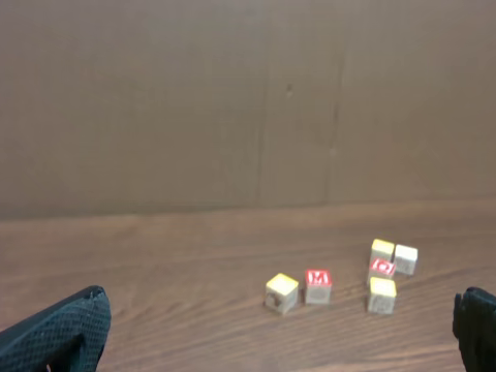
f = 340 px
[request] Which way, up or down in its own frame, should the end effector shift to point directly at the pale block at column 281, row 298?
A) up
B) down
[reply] B)
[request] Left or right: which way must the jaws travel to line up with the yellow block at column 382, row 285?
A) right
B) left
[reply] A)
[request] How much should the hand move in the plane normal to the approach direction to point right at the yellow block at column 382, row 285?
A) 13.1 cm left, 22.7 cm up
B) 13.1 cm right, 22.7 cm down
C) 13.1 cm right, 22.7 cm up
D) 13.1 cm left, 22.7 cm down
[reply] B)
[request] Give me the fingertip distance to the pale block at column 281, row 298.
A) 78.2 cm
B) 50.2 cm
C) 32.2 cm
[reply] C)
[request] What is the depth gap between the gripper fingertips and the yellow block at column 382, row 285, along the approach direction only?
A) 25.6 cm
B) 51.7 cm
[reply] A)
